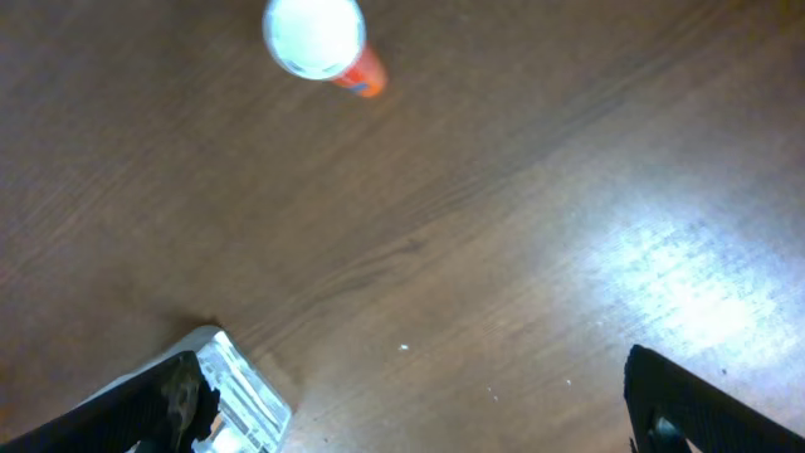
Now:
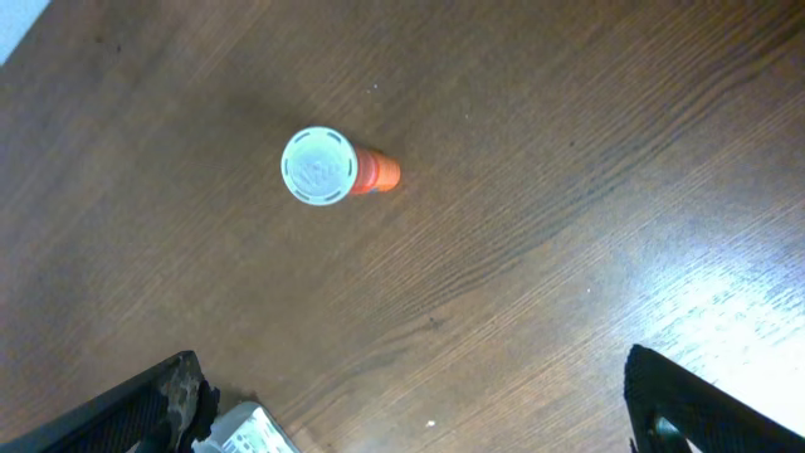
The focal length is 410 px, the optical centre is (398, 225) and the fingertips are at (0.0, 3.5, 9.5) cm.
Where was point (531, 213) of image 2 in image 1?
[523, 131]
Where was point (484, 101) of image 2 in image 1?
[483, 3]
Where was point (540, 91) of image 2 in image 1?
out of view
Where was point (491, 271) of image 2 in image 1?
[476, 191]
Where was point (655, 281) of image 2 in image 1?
[638, 207]
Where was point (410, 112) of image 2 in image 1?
[400, 8]
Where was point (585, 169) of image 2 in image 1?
[584, 86]
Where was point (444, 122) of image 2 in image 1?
[437, 22]
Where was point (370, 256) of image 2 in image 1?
[348, 170]
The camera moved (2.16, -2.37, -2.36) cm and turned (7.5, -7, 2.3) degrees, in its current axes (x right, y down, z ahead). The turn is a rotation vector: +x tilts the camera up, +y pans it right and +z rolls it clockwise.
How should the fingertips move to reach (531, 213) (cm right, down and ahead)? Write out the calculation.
In image 1: (523, 131)
Lens distortion: small
With the camera's turn undone = (523, 131) rotated by (-7.5, 7, -2.3) degrees = (574, 177)
Parallax in x = 574 − 531 = 43 px
Pixels from centre = 574 − 398 = 176 px
Depth = (focal length × move right − pixels from centre × move ahead) / parallax = (410 × 2.16 − 176 × (-2.36)) / 43 = (885.6 − (-415.36)) / 43 = 1300.96 / 43 = 30.3 cm
Right of the camera = (x − centre x) × depth / focal length = (531 − 398) × 30.3 / 410 = 9.8 cm
Down from the camera = (y − centre y) × depth / focal length = (213 − 225) × 30.3 / 410 = -0.9 cm
Offset = (right, down, depth) − fingertips = (9.8, -0.9, 30.3) − (0.0, 3.5, 9.5) = (9.8, -4.4, 20.8) cm
Would the fingertips close on that exact spot? no
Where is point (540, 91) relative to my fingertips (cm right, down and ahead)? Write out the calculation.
In image 1: out of view, so can't triangulate
Depth ≈ 29.0 cm
Right of the camera = (x − centre x) × depth / focal length = (540 − 398) × 29.0 / 410 = 10.0 cm
Down from the camera = (y − centre y) × depth / focal length = (91 − 225) × 29.0 / 410 = -9.5 cm
Offset = (right, down, depth) − fingertips = (10.0, -9.5, 29.0) − (0.0, 3.5, 9.5) = (10.0, -13.0, 19.5) cm
Would the fingertips close on that exact spot? no
